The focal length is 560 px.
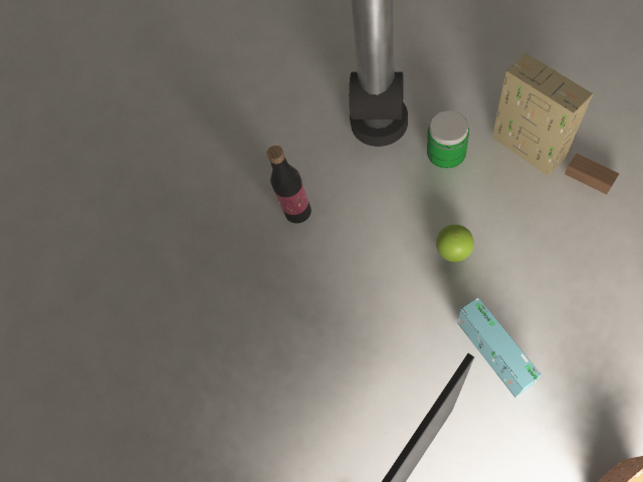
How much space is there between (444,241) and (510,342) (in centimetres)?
23.9

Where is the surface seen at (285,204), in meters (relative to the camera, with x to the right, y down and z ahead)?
(-0.073, -0.076, 1.161)

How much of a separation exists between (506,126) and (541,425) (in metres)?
0.61

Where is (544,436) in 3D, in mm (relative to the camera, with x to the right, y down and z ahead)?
(398, 350, 975)

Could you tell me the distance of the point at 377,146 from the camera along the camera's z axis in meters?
1.28

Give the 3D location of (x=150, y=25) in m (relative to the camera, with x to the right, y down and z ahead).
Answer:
(-0.466, -0.589, 1.567)

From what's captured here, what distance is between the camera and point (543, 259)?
3.658 feet

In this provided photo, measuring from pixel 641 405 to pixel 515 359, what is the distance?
0.842 ft

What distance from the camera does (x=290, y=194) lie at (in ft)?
3.69

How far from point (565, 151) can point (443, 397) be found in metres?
0.80

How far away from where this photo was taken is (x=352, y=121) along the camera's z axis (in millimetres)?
1290

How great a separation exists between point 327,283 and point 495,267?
34.9 centimetres

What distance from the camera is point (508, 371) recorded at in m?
0.95

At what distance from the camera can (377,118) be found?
1228mm

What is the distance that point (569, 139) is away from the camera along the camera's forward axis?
111.0 centimetres

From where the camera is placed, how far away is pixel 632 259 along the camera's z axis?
1.09 meters

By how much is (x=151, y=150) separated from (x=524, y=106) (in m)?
0.87

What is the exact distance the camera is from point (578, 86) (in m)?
1.02
